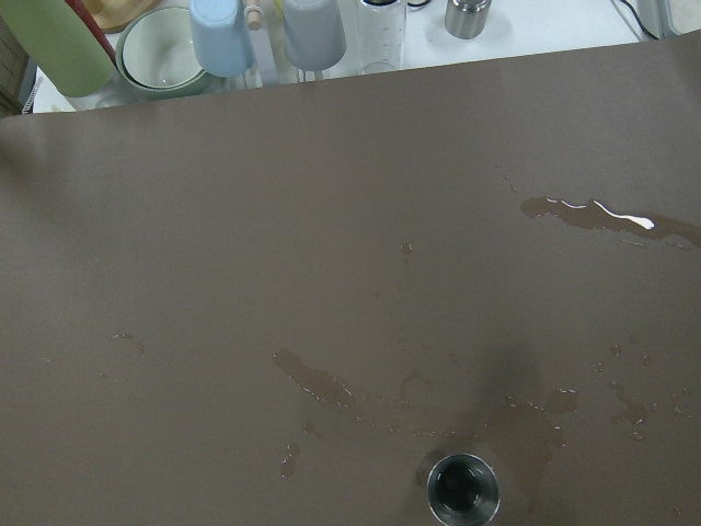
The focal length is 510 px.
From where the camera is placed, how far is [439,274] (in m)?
0.50

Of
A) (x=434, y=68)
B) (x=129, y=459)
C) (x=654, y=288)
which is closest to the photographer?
(x=129, y=459)

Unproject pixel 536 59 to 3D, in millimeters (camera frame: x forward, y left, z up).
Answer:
(566, -206, 229)

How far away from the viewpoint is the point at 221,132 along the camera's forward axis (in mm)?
550

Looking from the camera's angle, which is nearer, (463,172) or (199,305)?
(199,305)

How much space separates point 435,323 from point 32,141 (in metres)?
0.47

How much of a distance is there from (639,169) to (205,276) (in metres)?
0.45

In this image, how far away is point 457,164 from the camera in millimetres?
531

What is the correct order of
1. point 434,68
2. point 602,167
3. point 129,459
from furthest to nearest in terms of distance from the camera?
point 434,68 > point 602,167 > point 129,459

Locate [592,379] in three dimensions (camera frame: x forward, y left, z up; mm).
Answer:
(461, -218, -103)

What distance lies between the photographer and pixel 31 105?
67.0cm

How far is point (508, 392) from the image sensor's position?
1.510 ft

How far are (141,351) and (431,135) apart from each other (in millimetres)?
363

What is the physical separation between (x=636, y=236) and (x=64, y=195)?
586mm

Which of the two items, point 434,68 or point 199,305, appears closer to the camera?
point 199,305

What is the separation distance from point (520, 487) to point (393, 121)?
14.83 inches

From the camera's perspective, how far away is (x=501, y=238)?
505 millimetres

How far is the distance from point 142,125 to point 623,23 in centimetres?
64.9

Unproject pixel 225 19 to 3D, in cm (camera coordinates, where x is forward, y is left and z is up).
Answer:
(52.9, 13.1, 25.6)

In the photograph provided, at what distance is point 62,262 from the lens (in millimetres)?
513

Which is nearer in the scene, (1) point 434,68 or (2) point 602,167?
(2) point 602,167

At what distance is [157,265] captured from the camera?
1.668ft

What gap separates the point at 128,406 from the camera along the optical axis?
467mm
